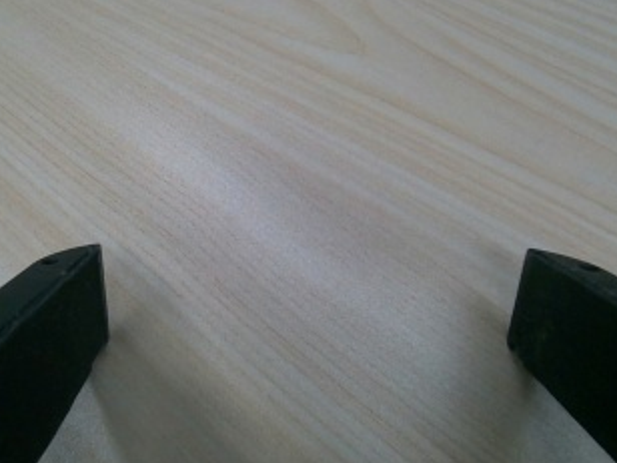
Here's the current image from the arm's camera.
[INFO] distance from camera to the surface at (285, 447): 3.5 inches.
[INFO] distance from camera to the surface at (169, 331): 3.8 inches.
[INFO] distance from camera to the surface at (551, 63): 5.7 inches.
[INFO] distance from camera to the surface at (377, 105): 5.2 inches.
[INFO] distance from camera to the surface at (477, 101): 5.3 inches.
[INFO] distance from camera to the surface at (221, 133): 4.8 inches.
